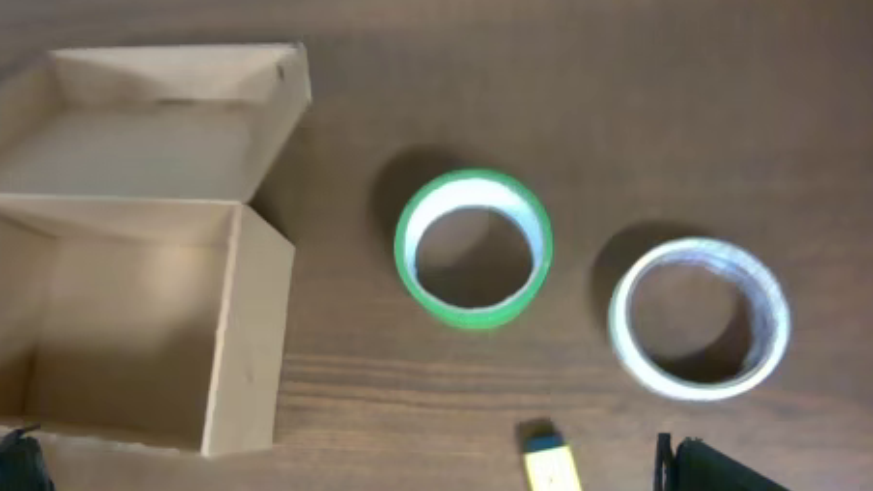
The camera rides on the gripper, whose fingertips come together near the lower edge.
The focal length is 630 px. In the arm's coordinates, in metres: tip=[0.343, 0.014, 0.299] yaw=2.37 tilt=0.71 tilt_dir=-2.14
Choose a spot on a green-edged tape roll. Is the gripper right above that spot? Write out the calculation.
Green-edged tape roll: at (474, 188)
Where the gripper would land: (446, 426)
Offset right in the picture ~ 0.022 m
Offset up in the picture ~ 0.140 m
Picture right, in the arm's axes = (cos(yaw), sin(yaw)) = (cos(2.37), sin(2.37)) = (-0.717, 0.697)
Picture up, in the arm's axes = (-sin(yaw), cos(yaw)) = (-0.697, -0.717)
Move = offset right * picture right + offset up * picture up = 0.022 * (-0.717, 0.697) + 0.140 * (-0.697, -0.717) = (-0.113, -0.085) m
New position = tip + move = (0.343, 0.014) + (-0.113, -0.085) = (0.230, -0.071) m
Length of the move = sqrt((-0.113)**2 + (-0.085)**2) = 0.141 m
Lined up (within 0.02 m)? 0.141 >= 0.02, so no
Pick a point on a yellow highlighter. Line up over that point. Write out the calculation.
Yellow highlighter: at (547, 453)
Where the gripper would land: (446, 426)
Offset right in the picture ~ 0.058 m
Offset up in the picture ~ -0.014 m
Picture right, in the arm's axes = (cos(yaw), sin(yaw)) = (cos(2.37), sin(2.37)) = (-0.717, 0.697)
Picture up, in the arm's axes = (-sin(yaw), cos(yaw)) = (-0.697, -0.717)
Move = offset right * picture right + offset up * picture up = 0.058 * (-0.717, 0.697) + (-0.014) * (-0.697, -0.717) = (-0.032, 0.050) m
New position = tip + move = (0.343, 0.014) + (-0.032, 0.050) = (0.311, 0.064) m
Length of the move = sqrt((-0.032)**2 + 0.050**2) = 0.059 m
Lined up before the move (within 0.02 m)? 0.059 >= 0.02, so no
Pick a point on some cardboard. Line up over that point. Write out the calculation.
Cardboard: at (105, 304)
Where the gripper would land: (446, 426)
Offset right in the picture ~ -0.242 m
Offset up in the picture ~ 0.081 m
Picture right, in the arm's axes = (cos(yaw), sin(yaw)) = (cos(2.37), sin(2.37)) = (-0.717, 0.697)
Picture up, in the arm's axes = (-sin(yaw), cos(yaw)) = (-0.697, -0.717)
Move = offset right * picture right + offset up * picture up = -0.242 * (-0.717, 0.697) + 0.081 * (-0.697, -0.717) = (0.117, -0.227) m
New position = tip + move = (0.343, 0.014) + (0.117, -0.227) = (0.460, -0.213) m
Length of the move = sqrt(0.117**2 + (-0.227)**2) = 0.255 m
Lined up before the move (within 0.02 m)? 0.255 >= 0.02, so no
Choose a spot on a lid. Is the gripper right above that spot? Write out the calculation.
Lid: at (114, 120)
Where the gripper would land: (446, 426)
Offset right in the picture ~ -0.228 m
Offset up in the picture ~ 0.207 m
Picture right, in the arm's axes = (cos(yaw), sin(yaw)) = (cos(2.37), sin(2.37)) = (-0.717, 0.697)
Picture up, in the arm's axes = (-sin(yaw), cos(yaw)) = (-0.697, -0.717)
Move = offset right * picture right + offset up * picture up = -0.228 * (-0.717, 0.697) + 0.207 * (-0.697, -0.717) = (0.019, -0.307) m
New position = tip + move = (0.343, 0.014) + (0.019, -0.307) = (0.362, -0.293) m
Length of the move = sqrt(0.019**2 + (-0.307)**2) = 0.308 m
Lined up (within 0.02 m)? 0.308 >= 0.02, so no
